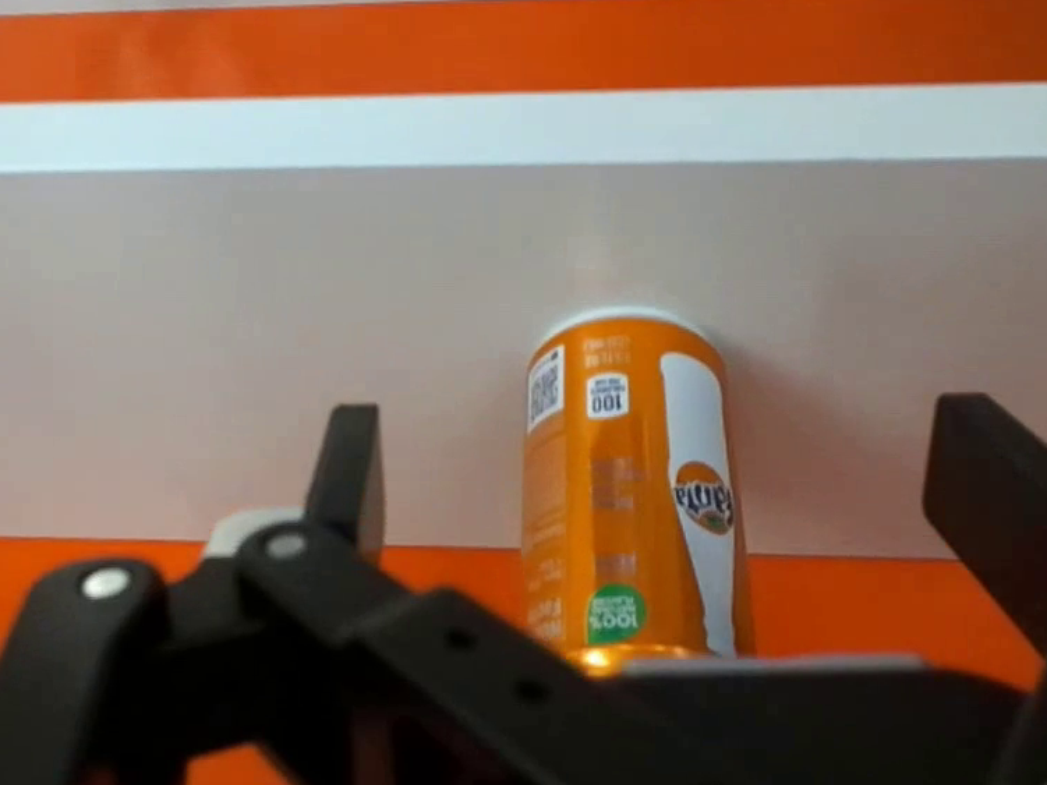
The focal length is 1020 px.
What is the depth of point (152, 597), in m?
0.106
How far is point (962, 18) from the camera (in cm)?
61.9
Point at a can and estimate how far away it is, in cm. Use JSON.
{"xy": [637, 591], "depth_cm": 23.0}
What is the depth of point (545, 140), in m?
0.243
